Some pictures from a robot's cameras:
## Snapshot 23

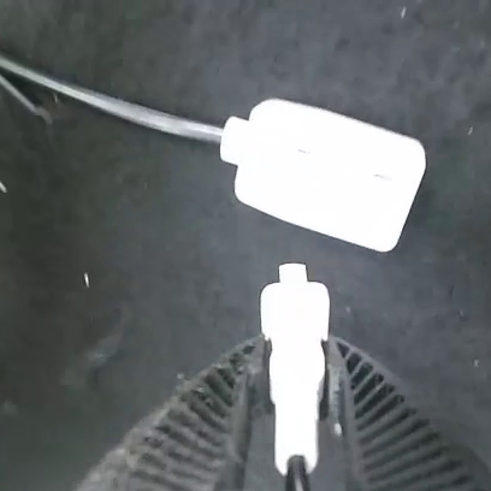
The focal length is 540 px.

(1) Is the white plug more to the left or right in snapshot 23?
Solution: right
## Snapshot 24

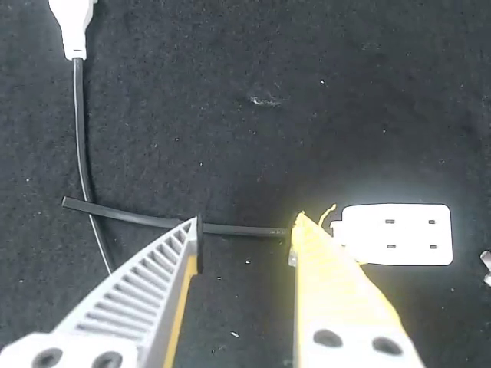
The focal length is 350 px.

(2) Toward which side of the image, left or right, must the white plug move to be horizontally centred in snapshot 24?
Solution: right
